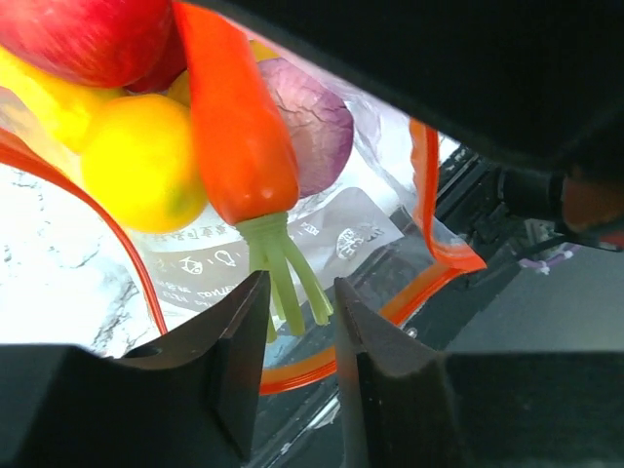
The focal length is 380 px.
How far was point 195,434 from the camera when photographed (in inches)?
2.52

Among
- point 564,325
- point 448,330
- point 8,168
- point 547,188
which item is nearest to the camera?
point 8,168

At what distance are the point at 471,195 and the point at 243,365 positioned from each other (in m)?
0.328

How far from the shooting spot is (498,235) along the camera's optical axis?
38.3 cm

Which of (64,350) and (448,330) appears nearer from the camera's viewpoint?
(64,350)

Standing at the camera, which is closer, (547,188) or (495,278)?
(547,188)

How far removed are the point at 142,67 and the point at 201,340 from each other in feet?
0.479

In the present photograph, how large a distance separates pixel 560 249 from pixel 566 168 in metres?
0.440

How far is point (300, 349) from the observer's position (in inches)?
13.53

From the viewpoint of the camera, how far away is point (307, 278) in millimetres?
156

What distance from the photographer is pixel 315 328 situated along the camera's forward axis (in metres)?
0.347

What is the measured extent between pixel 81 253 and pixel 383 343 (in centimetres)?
26.2

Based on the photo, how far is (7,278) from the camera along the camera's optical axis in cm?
25.8

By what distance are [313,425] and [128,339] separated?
0.609 ft

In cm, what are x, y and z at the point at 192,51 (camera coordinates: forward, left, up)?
(15.1, 4.9, 7.5)

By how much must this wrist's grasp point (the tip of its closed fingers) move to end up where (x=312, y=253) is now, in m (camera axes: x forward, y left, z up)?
(0.175, -0.005, 0.006)

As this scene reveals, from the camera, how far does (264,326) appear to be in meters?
0.128

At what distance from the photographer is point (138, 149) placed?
0.549 feet

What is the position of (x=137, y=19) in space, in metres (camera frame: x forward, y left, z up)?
(0.152, 0.071, 0.088)

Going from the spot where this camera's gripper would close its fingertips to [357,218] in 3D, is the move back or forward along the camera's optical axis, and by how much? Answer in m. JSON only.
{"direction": "forward", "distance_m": 0.182}

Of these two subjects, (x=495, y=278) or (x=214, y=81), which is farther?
(x=495, y=278)

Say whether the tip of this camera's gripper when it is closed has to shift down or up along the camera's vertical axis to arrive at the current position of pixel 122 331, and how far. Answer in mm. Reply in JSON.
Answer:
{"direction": "down", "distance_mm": 52}

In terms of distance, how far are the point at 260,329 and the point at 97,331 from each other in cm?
22.2

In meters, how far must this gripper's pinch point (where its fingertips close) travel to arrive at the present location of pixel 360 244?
0.196

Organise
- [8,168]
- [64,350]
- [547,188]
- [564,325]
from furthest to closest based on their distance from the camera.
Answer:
[564,325] → [547,188] → [8,168] → [64,350]

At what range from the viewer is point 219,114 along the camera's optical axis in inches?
5.78

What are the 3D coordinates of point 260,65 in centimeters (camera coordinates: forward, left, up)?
(17.1, 2.4, 7.8)
